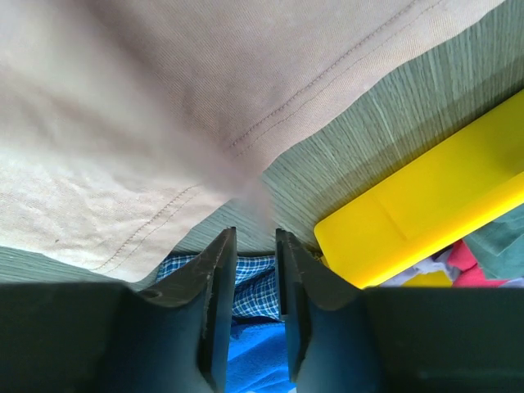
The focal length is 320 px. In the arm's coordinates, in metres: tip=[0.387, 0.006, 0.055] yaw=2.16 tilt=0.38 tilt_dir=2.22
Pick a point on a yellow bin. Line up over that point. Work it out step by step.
Yellow bin: at (467, 182)
Spot straight below the gripper: (232, 181)
Offset right in the image ≈ 0.131 m
Offset up in the image ≈ -0.011 m
Image right, in the arm's axes = (cos(yaw), sin(yaw)) = (cos(2.16), sin(2.16)) = (-0.556, 0.831)
Image up, in the arm's axes = (-sin(yaw), cos(yaw)) = (-0.831, -0.556)
Move = offset right * image right + offset up * image up = 0.131 * (-0.556, 0.831) + (-0.011) * (-0.831, -0.556) = (-0.064, 0.115) m
Goal = tip + move = (0.387, 0.006) + (-0.064, 0.115) = (0.323, 0.121) m
Distance to move = sqrt((-0.064)^2 + 0.115^2) = 0.132 m
Lined up before the move (within 0.02 m)? 0.132 >= 0.02, so no
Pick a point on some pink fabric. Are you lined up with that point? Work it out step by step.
Pink fabric: at (463, 259)
Spot straight below the gripper: (232, 181)
Offset right in the image ≈ 0.195 m
Offset up in the image ≈ -0.131 m
Image right, in the arm's axes = (cos(yaw), sin(yaw)) = (cos(2.16), sin(2.16)) = (-0.556, 0.831)
Image up, in the arm's axes = (-sin(yaw), cos(yaw)) = (-0.831, -0.556)
Move = offset right * image right + offset up * image up = 0.195 * (-0.556, 0.831) + (-0.131) * (-0.831, -0.556) = (0.000, 0.235) m
Goal = tip + move = (0.387, 0.006) + (0.000, 0.235) = (0.387, 0.241) m
Distance to move = sqrt(0.000^2 + 0.235^2) = 0.235 m
Lined up (within 0.02 m)? 0.235 >= 0.02, so no
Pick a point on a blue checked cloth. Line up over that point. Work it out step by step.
Blue checked cloth: at (255, 299)
Spot straight below the gripper: (232, 181)
Offset right in the image ≈ 0.003 m
Offset up in the image ≈ -0.105 m
Image right, in the arm's axes = (cos(yaw), sin(yaw)) = (cos(2.16), sin(2.16)) = (-0.556, 0.831)
Image up, in the arm's axes = (-sin(yaw), cos(yaw)) = (-0.831, -0.556)
Move = offset right * image right + offset up * image up = 0.003 * (-0.556, 0.831) + (-0.105) * (-0.831, -0.556) = (0.086, 0.061) m
Goal = tip + move = (0.387, 0.006) + (0.086, 0.061) = (0.473, 0.067) m
Distance to move = sqrt(0.086^2 + 0.061^2) = 0.105 m
Lined up before the move (within 0.02 m)? 0.105 >= 0.02, so no
